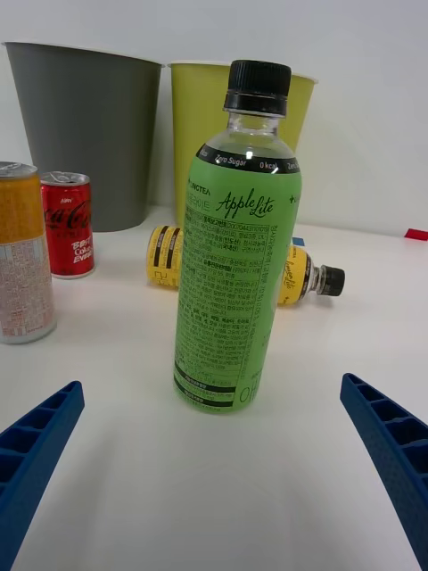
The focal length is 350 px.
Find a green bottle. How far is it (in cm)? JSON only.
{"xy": [237, 260], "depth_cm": 18.1}
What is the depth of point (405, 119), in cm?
56.9
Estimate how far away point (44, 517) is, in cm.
17.1
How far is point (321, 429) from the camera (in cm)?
23.8
